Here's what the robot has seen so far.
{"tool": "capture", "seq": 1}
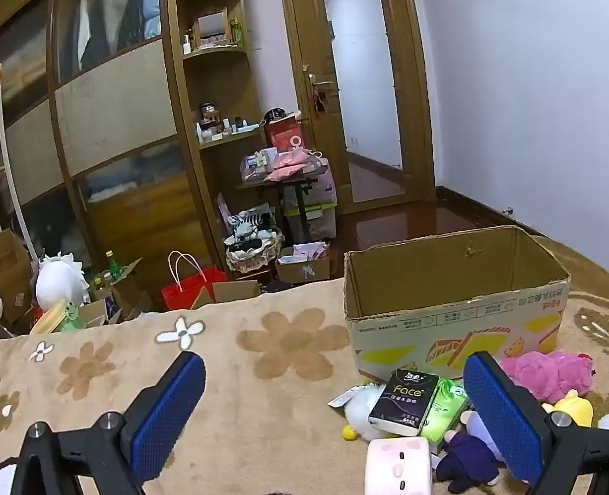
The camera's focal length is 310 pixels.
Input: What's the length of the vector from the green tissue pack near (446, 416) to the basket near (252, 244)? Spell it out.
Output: One thousand two hundred twenty-one millimetres
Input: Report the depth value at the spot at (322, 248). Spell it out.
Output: One thousand four hundred nine millimetres
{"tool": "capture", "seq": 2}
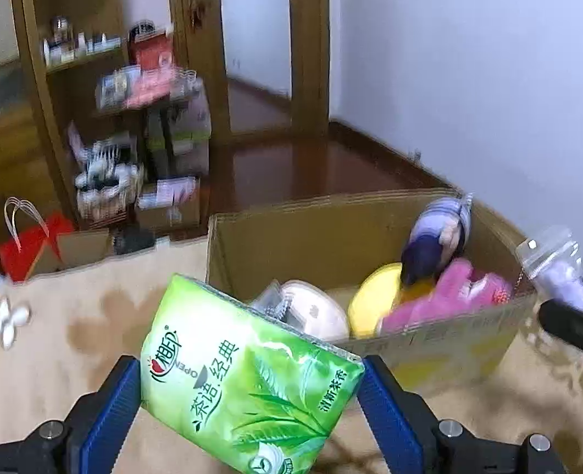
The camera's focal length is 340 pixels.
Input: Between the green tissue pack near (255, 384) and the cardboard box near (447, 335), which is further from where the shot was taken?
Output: The cardboard box
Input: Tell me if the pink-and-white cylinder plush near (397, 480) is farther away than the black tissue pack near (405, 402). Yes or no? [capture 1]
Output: No
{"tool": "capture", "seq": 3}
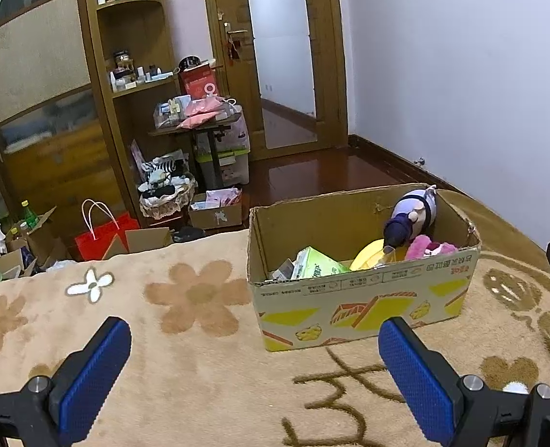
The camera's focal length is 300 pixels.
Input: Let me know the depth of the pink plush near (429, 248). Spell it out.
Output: Three hundred three millimetres
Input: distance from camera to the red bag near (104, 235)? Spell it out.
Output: Eight hundred seventy-six millimetres
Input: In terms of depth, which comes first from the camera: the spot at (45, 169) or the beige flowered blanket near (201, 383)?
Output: The beige flowered blanket near (201, 383)
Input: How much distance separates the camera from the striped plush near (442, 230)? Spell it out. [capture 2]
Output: Two hundred sixty-six millimetres
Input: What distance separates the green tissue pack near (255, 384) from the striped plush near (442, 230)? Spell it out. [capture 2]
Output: Two hundred twenty-three millimetres
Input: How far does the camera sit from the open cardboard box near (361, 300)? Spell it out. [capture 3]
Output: Two hundred seventy-seven millimetres
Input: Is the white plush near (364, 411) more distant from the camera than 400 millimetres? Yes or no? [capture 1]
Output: No
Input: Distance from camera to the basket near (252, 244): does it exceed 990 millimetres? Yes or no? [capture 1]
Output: Yes
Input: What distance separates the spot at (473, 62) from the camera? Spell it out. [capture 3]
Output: Nine hundred eighty-one millimetres
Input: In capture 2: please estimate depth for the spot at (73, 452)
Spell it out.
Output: Fifty-five millimetres
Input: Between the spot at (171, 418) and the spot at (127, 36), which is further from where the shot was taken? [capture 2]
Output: The spot at (127, 36)
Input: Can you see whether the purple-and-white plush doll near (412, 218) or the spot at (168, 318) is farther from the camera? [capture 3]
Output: The spot at (168, 318)
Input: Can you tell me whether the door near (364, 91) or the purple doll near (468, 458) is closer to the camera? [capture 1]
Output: The purple doll
